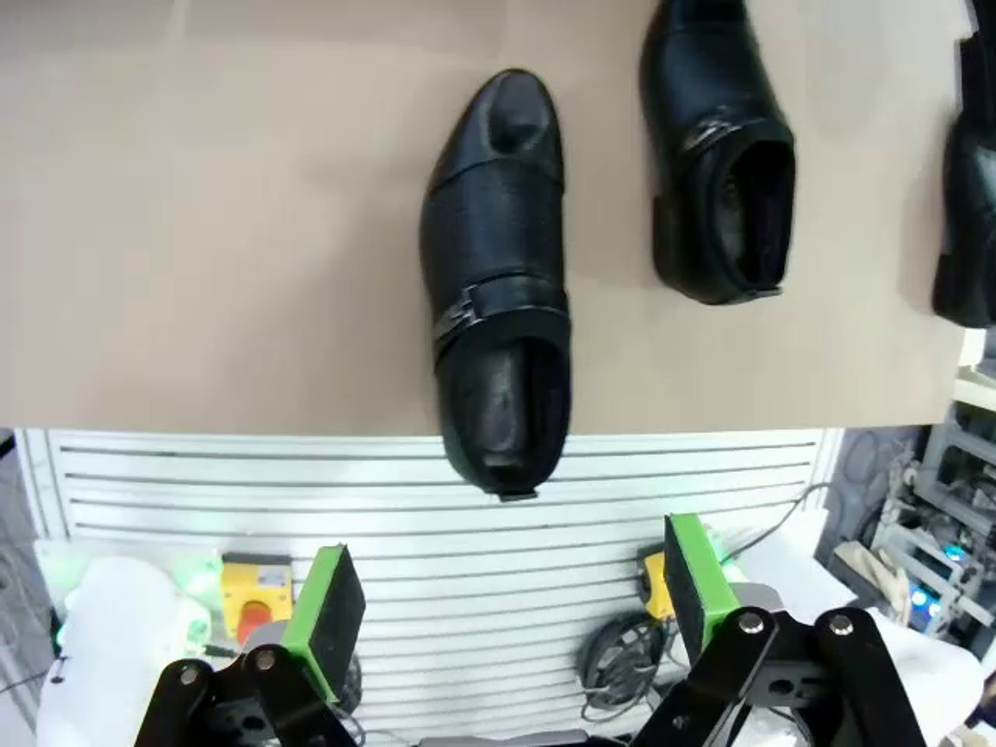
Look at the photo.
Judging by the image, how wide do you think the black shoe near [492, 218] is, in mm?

86

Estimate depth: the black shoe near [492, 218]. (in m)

0.319

